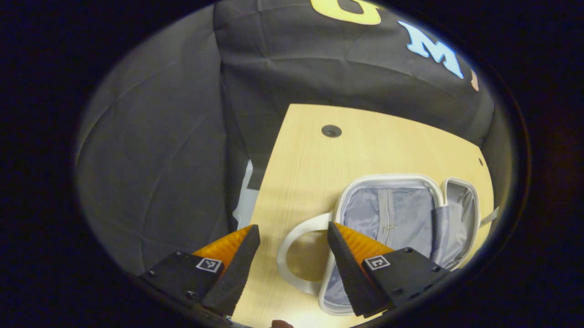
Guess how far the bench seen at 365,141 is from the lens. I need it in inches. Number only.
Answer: 17.7
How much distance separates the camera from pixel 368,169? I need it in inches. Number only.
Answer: 15.1
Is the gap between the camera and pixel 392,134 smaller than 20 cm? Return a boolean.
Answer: false
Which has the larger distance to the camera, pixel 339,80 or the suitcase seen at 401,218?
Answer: pixel 339,80
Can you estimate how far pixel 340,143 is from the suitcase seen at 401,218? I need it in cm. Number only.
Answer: 31.2
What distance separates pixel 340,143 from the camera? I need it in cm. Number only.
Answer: 44.2
